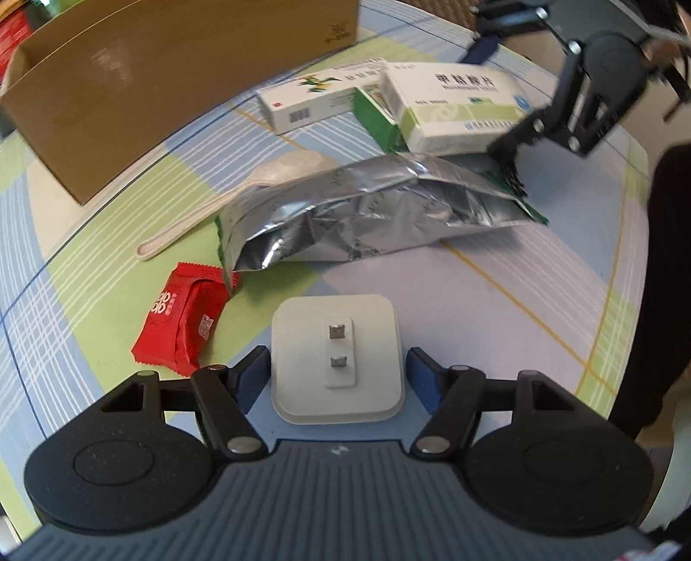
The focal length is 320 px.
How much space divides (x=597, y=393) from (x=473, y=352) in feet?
0.346

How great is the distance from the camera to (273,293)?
0.181 metres

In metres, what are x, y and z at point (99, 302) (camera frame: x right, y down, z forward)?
(-0.162, 0.019, 0.173)

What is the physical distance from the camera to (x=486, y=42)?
0.597 feet

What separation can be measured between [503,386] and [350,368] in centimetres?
6.3

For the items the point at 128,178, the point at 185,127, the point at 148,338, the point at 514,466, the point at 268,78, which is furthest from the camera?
the point at 268,78

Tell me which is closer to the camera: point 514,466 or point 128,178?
point 514,466

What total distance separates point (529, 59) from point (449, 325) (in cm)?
93.0

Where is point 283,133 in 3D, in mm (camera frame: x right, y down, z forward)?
(-45, -113, 239)

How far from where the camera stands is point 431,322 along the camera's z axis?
0.177 metres

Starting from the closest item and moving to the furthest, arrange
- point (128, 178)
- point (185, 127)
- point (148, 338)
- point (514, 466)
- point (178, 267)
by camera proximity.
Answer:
1. point (514, 466)
2. point (148, 338)
3. point (178, 267)
4. point (128, 178)
5. point (185, 127)

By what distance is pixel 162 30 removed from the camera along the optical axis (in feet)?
0.489

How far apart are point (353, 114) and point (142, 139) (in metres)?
0.180

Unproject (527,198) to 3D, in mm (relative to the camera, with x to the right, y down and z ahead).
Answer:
(148, -60, 219)

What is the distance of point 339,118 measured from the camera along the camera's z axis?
248mm

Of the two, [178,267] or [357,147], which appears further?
[357,147]

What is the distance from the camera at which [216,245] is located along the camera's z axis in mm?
193

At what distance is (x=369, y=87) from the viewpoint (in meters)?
0.224

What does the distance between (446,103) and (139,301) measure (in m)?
0.236

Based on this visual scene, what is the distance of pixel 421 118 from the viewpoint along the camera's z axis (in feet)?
0.577

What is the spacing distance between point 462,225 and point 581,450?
13.4 centimetres

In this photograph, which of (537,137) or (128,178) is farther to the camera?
(128,178)

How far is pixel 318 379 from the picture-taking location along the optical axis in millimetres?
130
